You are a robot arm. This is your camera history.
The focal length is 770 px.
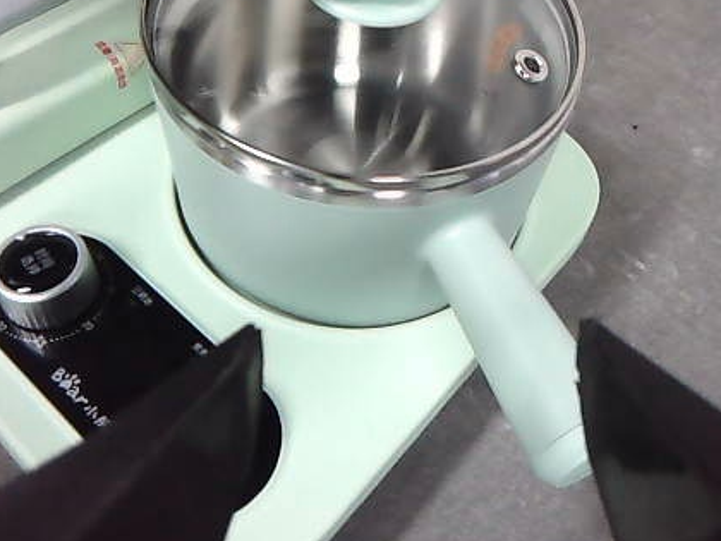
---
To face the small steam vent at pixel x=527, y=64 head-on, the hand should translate 37 mm right and 7 mm up.
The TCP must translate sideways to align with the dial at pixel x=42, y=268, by 134 mm left.
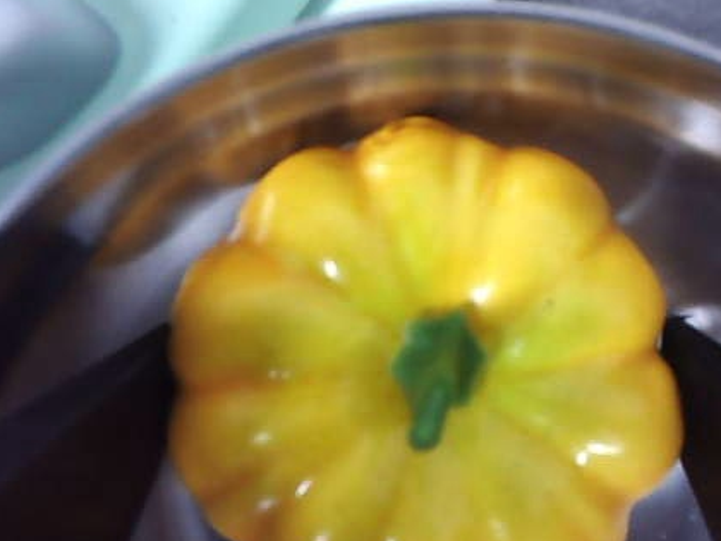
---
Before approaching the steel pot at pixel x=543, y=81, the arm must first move 17 mm right and 42 mm up.
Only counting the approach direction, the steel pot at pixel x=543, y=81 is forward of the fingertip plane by 6 mm.
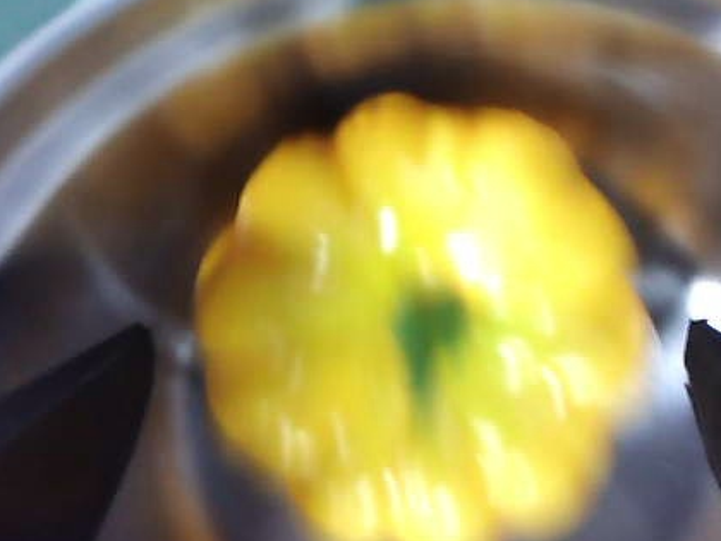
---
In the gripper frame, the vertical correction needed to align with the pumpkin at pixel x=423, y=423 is 5 mm down.
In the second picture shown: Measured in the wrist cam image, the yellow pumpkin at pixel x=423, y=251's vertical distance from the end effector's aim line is 22 mm up.
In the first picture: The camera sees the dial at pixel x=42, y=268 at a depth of 275 mm.
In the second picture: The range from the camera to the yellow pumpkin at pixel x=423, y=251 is 106 mm.
